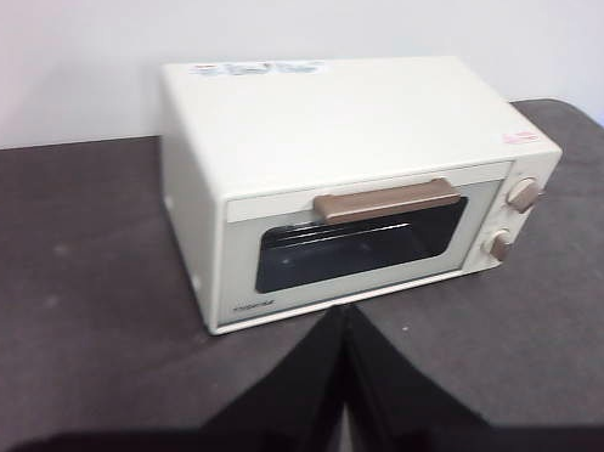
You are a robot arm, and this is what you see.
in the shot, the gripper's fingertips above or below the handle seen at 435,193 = Below
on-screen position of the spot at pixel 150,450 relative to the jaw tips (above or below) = Below
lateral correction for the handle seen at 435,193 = Right
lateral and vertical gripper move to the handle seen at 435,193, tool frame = Right by 3.2 in and down by 3.3 in
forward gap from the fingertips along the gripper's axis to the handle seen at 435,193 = 14.1 in
